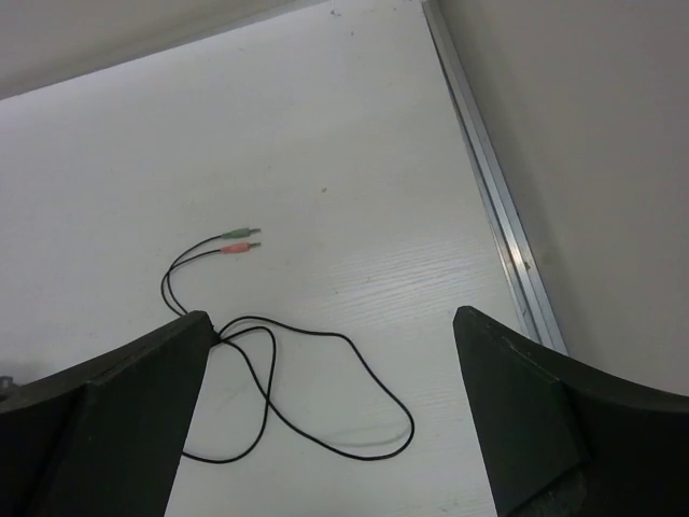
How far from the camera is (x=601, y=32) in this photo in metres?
0.36

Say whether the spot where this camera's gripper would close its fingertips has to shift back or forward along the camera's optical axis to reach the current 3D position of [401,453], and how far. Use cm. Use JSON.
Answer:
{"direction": "forward", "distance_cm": 26.7}

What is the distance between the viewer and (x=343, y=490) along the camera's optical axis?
41.6 cm

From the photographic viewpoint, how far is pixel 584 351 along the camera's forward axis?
422 millimetres

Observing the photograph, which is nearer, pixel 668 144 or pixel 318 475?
pixel 668 144

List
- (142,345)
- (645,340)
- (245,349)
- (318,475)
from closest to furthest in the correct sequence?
(142,345) < (645,340) < (318,475) < (245,349)

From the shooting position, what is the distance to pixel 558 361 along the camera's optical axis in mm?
93

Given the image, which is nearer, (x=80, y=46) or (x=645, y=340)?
(x=645, y=340)

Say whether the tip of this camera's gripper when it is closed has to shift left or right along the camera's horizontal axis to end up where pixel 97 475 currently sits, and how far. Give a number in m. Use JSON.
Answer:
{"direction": "left", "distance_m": 0.043}

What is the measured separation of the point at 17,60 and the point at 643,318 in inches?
32.18

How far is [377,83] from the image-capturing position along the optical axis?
52.0 cm

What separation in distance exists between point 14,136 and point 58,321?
0.29m

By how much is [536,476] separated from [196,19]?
0.67 m

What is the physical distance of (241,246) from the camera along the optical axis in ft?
1.61

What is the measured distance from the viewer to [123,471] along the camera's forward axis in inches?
3.59

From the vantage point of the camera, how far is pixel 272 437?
43.9 cm

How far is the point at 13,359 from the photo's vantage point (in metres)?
0.51

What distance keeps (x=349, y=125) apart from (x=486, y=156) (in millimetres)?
165

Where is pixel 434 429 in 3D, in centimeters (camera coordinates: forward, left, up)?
(41.7, -8.6, -16.5)

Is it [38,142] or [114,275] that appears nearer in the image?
[114,275]

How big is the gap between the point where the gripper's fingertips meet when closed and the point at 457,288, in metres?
0.32

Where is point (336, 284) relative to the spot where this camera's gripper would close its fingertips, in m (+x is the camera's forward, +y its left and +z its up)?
(0.318, 0.006, -0.006)

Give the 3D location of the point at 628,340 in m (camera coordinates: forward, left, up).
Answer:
(0.383, -0.256, -0.072)

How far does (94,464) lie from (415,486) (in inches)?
15.32

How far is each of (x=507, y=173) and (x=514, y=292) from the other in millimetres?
141

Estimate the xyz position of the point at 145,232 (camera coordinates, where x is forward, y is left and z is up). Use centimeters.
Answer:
(52.0, 24.6, 3.6)

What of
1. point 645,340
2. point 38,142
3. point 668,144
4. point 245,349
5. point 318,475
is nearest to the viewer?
point 668,144
